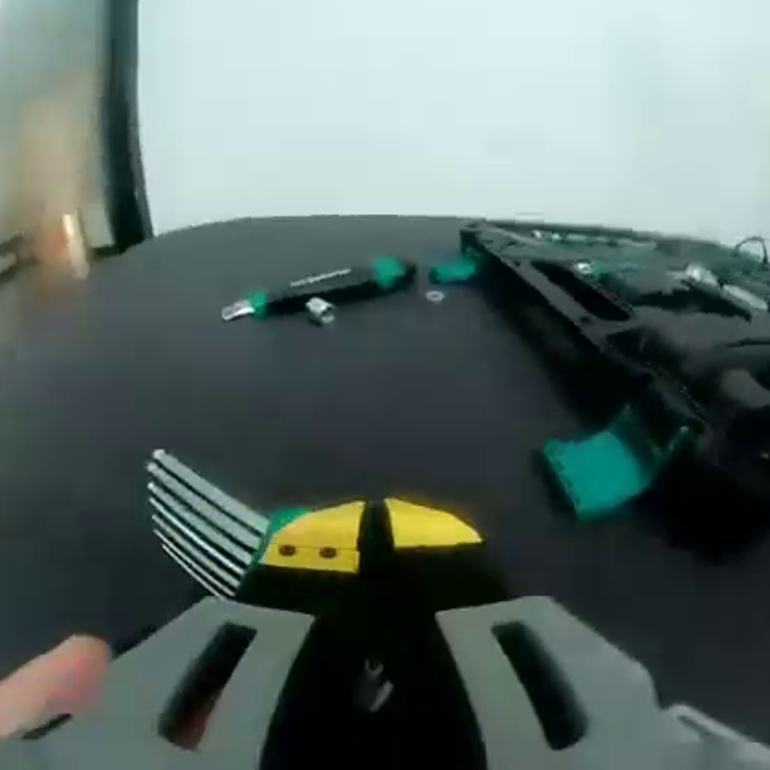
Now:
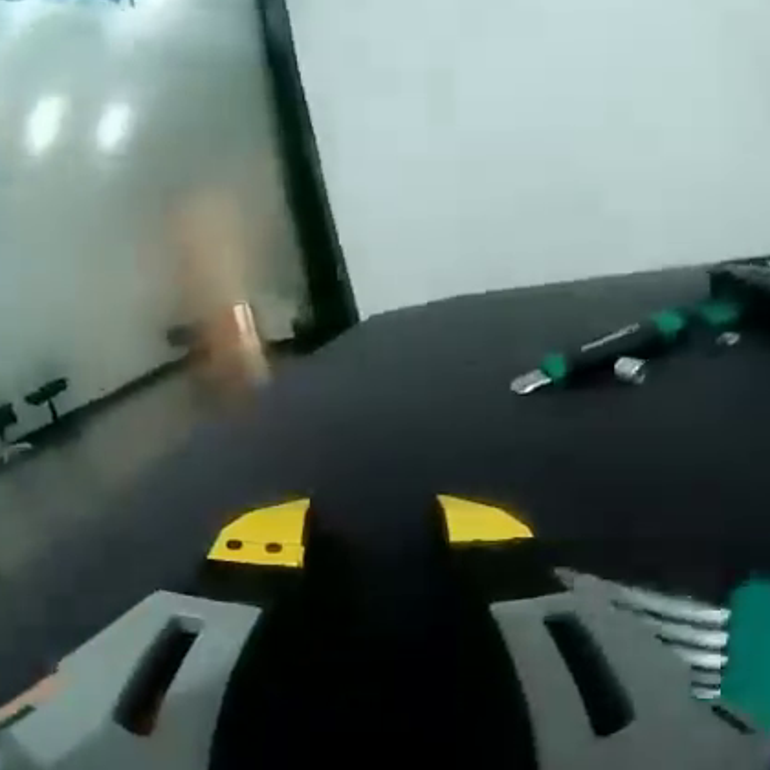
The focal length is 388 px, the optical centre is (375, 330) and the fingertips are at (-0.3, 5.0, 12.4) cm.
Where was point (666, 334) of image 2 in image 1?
[381, 283]
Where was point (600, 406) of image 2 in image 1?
[280, 338]
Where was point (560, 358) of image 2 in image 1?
[264, 290]
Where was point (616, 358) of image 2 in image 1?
[312, 296]
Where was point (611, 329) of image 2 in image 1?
[325, 269]
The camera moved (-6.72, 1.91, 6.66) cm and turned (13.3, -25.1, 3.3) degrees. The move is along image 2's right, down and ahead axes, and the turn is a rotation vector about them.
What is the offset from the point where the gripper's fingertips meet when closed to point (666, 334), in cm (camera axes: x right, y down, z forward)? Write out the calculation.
Match in image 1: (381, 283)
Lens distortion: too large to triangulate
Depth ≈ 21.0 cm
Right of the camera ≈ 19.8 cm
Down from the camera ≈ 0.3 cm
From the fingertips = (right, down, depth) - fingertips = (19.8, 0.3, 21.0) - (-0.3, 5.0, 12.4) = (20.1, -4.7, 8.6) cm
Would the fingertips close on that exact spot? no
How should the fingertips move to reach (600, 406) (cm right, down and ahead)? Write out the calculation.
Match in image 1: (280, 338)
Lens distortion: too large to triangulate
Depth ≈ 18.2 cm
Right of the camera ≈ 12.2 cm
Down from the camera ≈ 4.1 cm
From the fingertips = (right, down, depth) - fingertips = (12.2, 4.1, 18.2) - (-0.3, 5.0, 12.4) = (12.5, -0.9, 5.8) cm
Would the fingertips close on that exact spot? no
